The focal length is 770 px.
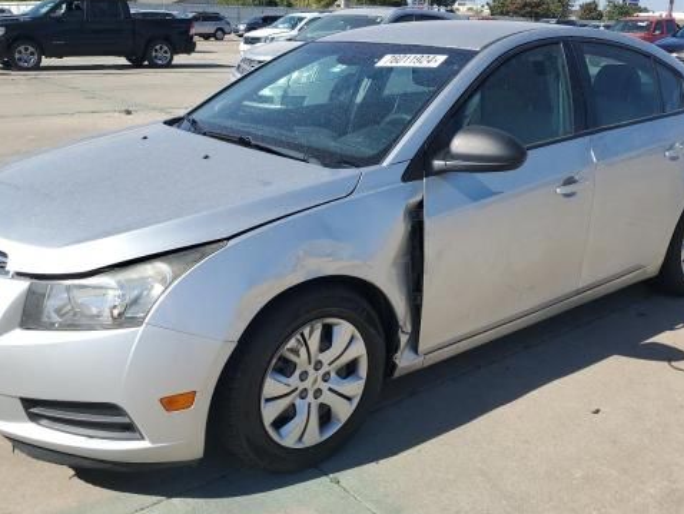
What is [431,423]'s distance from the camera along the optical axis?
10.8ft

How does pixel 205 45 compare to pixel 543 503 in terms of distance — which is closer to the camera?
pixel 543 503

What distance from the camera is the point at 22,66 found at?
61.4ft

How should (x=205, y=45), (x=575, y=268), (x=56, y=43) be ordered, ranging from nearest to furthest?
(x=575, y=268)
(x=56, y=43)
(x=205, y=45)

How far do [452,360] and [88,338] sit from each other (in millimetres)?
2043

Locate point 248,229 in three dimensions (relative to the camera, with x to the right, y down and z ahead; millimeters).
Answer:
(-315, -92, 2588)

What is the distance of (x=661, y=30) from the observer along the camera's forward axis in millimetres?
23725

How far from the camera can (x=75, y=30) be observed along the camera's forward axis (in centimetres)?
1908

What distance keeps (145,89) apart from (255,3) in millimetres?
52019

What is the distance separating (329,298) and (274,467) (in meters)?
0.66

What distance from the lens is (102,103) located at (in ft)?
42.7

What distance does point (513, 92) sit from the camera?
3.46 meters

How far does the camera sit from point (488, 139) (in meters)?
2.99

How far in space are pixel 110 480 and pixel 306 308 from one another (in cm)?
99

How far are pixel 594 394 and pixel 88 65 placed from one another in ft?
67.9

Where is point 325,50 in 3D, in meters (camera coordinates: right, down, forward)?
(-0.09, -1.07, 3.99)

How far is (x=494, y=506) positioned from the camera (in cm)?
277

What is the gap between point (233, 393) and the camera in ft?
8.51

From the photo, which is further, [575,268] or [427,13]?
[427,13]

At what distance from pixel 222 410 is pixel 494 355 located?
5.81 ft

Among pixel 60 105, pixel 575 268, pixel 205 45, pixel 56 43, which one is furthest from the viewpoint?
pixel 205 45

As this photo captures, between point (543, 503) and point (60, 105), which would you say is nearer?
point (543, 503)

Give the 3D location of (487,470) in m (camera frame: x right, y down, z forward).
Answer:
(0.56, 0.82, 2.98)
